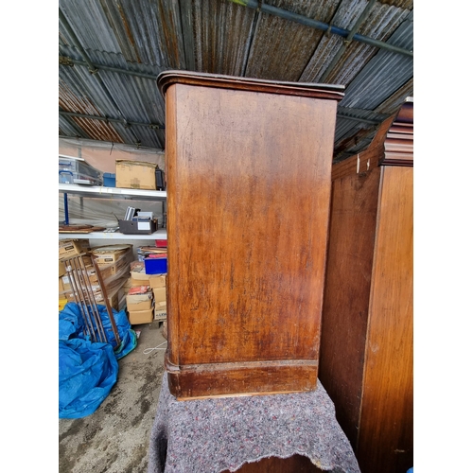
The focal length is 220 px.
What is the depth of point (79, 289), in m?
2.042
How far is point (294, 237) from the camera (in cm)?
71.5
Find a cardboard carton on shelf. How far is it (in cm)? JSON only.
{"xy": [135, 174], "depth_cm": 201.4}
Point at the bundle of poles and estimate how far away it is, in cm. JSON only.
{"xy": [90, 299], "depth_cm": 204.9}
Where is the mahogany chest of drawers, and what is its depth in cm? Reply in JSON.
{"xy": [245, 233], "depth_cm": 70.1}
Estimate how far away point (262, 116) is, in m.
0.676
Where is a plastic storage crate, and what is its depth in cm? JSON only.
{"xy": [78, 171], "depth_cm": 194.2}
